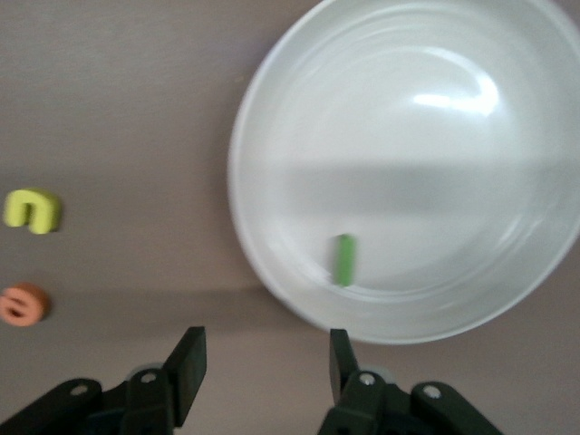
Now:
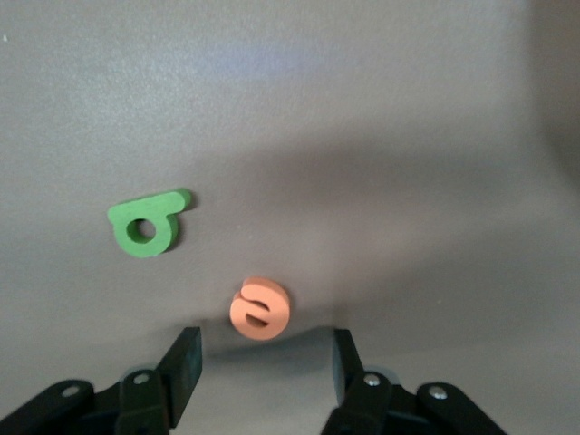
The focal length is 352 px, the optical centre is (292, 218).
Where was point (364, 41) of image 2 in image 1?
[106, 149]
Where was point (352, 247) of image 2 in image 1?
[93, 275]
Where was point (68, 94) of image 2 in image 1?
out of view
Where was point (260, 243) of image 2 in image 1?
[29, 260]
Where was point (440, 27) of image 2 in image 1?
[155, 152]
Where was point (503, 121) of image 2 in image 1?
[193, 216]
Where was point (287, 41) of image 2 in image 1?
[55, 138]
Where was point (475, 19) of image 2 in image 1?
[176, 152]
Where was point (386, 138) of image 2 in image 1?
[117, 211]
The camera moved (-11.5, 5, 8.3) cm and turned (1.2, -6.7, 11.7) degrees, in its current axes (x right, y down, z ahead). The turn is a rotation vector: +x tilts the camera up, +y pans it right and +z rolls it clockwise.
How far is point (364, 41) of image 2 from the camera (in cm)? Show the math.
In image 1: (106, 149)
Lens distortion: small
Corrected for the turn = (106, 149) rotated by (-1.2, 6.7, -11.7) degrees = (147, 193)
Disparity in x = 147 − 364 = -217 px
Pixels from centre = 147 − 292 = -145 px
Depth = (focal length × move right − pixels from centre × move ahead) ÷ disparity = (352 × (-11.5) − (-145) × 8.3) ÷ (-217) = (-4048 − (-1203.5)) ÷ (-217) = -2844.5 ÷ (-217) = 13.1 cm
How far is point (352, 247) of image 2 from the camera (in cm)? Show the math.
In image 1: (93, 275)
Lens distortion: small
Corrected for the turn = (93, 275) rotated by (-1.2, 6.7, -11.7) degrees = (158, 313)
Disparity in x = 158 − 352 = -194 px
Pixels from centre = 158 − 292 = -134 px
Depth = (focal length × move right − pixels from centre × move ahead) ÷ disparity = (352 × (-11.5) − (-134) × 8.3) ÷ (-194) = (-4048 − (-1112.2)) ÷ (-194) = -2935.8 ÷ (-194) = 15.1 cm
